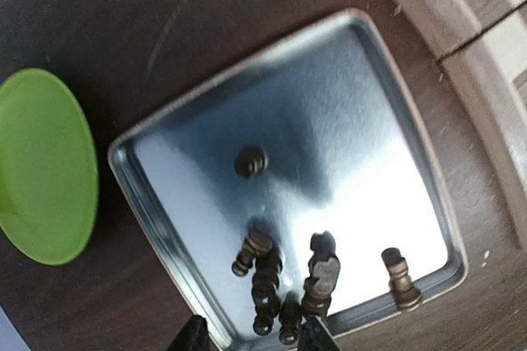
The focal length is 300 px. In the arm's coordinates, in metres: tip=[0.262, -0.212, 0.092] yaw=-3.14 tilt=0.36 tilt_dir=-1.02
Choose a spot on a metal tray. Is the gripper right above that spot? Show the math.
Metal tray: pixel (320, 99)
Going straight down, the gripper lands at: (279, 252)
Offset right in the picture ≈ 0.020 m
Offset up in the picture ≈ 0.086 m
Picture right, in the arm's axes = (cos(yaw), sin(yaw)) = (cos(-3.14), sin(-3.14)) = (-1.000, -0.002)
Picture up, in the arm's axes = (-sin(yaw), cos(yaw)) = (0.002, -1.000)
Move = offset right × picture right + offset up × picture up = 0.020 × (-1.000, -0.002) + 0.086 × (0.002, -1.000) = (-0.020, -0.086) m
Goal = tip + move = (0.262, -0.212) + (-0.020, -0.086) = (0.242, -0.298) m
Length of the move = √((-0.020)² + (-0.086)²) = 0.088 m
Lined up (within 0.02 m)? 0.088 ≥ 0.02, so no
